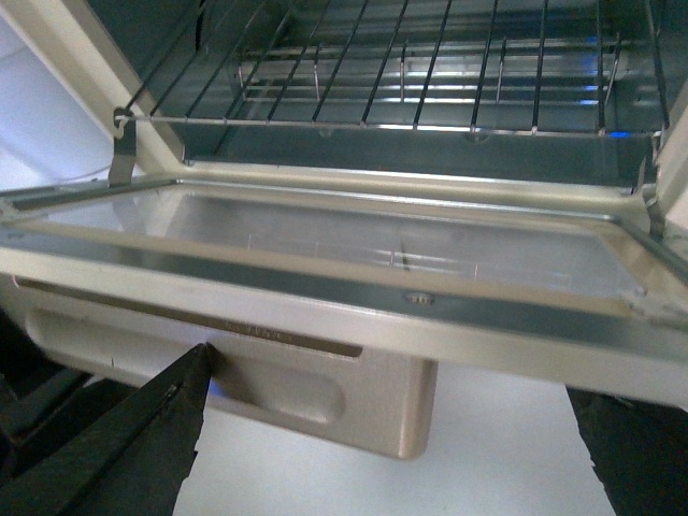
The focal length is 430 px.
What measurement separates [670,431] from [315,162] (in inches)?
7.69

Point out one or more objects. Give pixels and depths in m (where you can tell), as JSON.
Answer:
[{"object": "rack", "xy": [409, 75]}, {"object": "silver handle", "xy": [301, 375], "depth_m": 0.092}]

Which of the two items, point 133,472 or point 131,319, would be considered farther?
point 131,319

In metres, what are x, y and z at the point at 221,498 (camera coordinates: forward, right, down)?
(0.201, -0.058, 0.111)

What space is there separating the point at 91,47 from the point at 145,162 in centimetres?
6.7

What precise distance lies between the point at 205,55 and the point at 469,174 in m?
0.195

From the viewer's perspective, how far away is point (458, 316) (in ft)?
0.237

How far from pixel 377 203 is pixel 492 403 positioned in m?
0.111

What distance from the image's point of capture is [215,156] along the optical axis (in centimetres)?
26.2

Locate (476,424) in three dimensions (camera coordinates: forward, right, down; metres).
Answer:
(0.199, 0.062, 0.075)

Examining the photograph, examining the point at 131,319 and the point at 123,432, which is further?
the point at 131,319

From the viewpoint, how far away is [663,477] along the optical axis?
0.072m

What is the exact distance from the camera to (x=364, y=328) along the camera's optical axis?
7.5 centimetres

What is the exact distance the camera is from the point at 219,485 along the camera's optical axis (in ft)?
0.669

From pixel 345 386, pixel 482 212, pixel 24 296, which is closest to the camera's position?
pixel 345 386

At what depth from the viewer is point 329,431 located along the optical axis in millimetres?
93

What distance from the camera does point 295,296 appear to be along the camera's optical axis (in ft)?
0.257

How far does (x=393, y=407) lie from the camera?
3.38 inches
